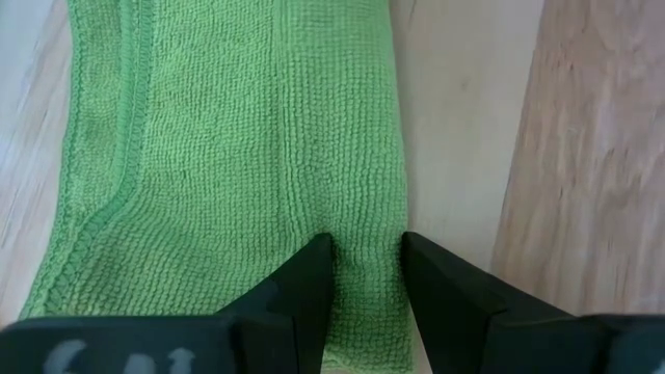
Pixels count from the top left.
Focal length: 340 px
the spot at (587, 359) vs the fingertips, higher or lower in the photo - Lower
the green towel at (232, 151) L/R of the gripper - Left
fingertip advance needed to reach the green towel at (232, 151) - 1.6cm
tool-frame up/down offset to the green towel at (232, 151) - Up: 2.9cm
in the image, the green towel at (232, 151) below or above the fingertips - Above
